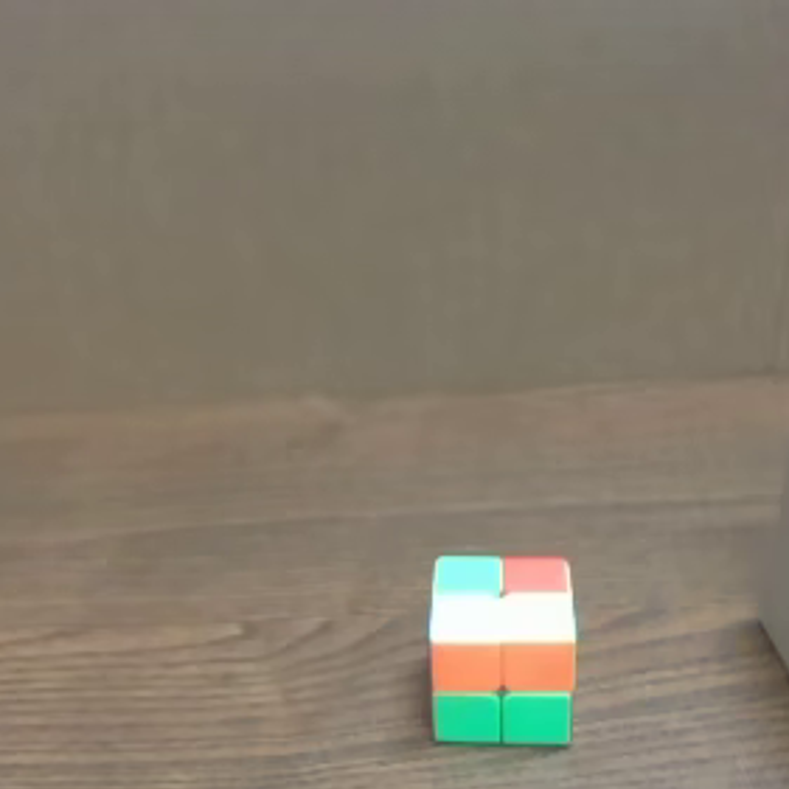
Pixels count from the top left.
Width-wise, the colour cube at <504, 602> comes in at 4.8 centimeters.
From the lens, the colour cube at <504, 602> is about 32.2 centimeters away.
